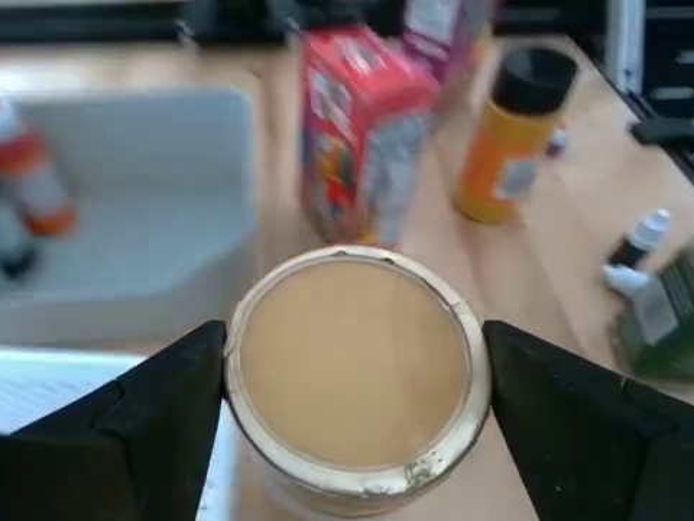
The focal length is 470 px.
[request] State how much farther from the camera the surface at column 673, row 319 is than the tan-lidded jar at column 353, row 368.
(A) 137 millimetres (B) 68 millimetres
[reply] A
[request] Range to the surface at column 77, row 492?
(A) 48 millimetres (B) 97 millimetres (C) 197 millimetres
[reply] A
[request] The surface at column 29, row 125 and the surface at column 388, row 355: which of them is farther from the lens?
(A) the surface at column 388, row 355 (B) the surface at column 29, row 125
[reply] B
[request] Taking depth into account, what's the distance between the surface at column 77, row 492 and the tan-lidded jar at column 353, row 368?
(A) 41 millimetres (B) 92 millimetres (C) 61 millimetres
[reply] C
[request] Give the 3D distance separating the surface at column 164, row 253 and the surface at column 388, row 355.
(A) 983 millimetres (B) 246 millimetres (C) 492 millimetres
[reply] B
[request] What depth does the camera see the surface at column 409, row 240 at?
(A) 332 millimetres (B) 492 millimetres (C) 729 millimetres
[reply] A
